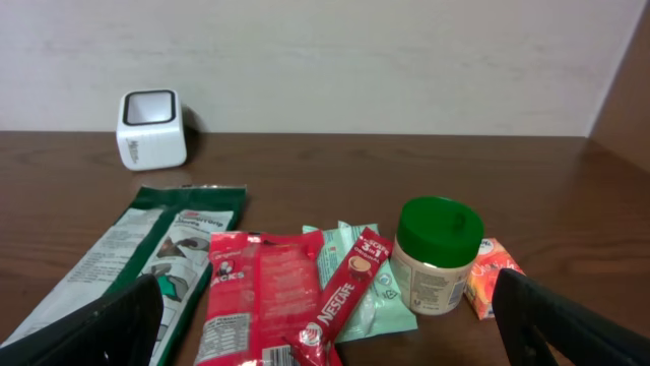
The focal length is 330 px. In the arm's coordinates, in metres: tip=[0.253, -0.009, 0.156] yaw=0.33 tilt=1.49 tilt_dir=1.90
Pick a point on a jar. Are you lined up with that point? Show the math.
Jar: pixel (439, 237)
Going straight down, the gripper lands: below the picture
Error right in the picture ≈ 0.088 m
Error up in the picture ≈ 0.130 m
Picture right, in the arm's axes = (cos(yaw), sin(yaw)) = (cos(0.33), sin(0.33)) = (0.946, 0.324)
Picture up, in the arm's axes = (-sin(yaw), cos(yaw)) = (-0.324, 0.946)
Move = error right × picture right + error up × picture up = 0.088 × (0.946, 0.324) + 0.130 × (-0.324, 0.946) = (0.041, 0.151) m
New position = tip + move = (0.253, -0.009) + (0.041, 0.151) = (0.294, 0.142) m
Distance to move = √(0.041² + 0.151²) = 0.156 m
Lined up (within 0.02 m)? 0.156 ≥ 0.02, so no
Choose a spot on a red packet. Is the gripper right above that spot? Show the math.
Red packet: pixel (310, 341)
Going straight down, the gripper lands: below the picture
Error right in the picture ≈ -0.008 m
Error up in the picture ≈ 0.079 m
Picture right, in the arm's axes = (cos(yaw), sin(yaw)) = (cos(0.33), sin(0.33)) = (0.946, 0.324)
Picture up, in the arm's axes = (-sin(yaw), cos(yaw)) = (-0.324, 0.946)
Move = error right × picture right + error up × picture up = -0.008 × (0.946, 0.324) + 0.079 × (-0.324, 0.946) = (-0.033, 0.072) m
New position = tip + move = (0.253, -0.009) + (-0.033, 0.072) = (0.220, 0.063) m
Distance to move = √((-0.033)² + 0.072²) = 0.079 m
Lined up (within 0.02 m)? 0.079 ≥ 0.02, so no
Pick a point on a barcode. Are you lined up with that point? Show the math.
Barcode: pixel (457, 293)
Going straight down, the gripper lands: below the picture
Error right in the picture ≈ 0.112 m
Error up in the picture ≈ 0.127 m
Picture right, in the arm's axes = (cos(yaw), sin(yaw)) = (cos(0.33), sin(0.33)) = (0.946, 0.324)
Picture up, in the arm's axes = (-sin(yaw), cos(yaw)) = (-0.324, 0.946)
Move = error right × picture right + error up × picture up = 0.112 × (0.946, 0.324) + 0.127 × (-0.324, 0.946) = (0.065, 0.156) m
New position = tip + move = (0.253, -0.009) + (0.065, 0.156) = (0.318, 0.147) m
Distance to move = √(0.065² + 0.156²) = 0.169 m
Lined up (within 0.02 m)? 0.169 ≥ 0.02, so no
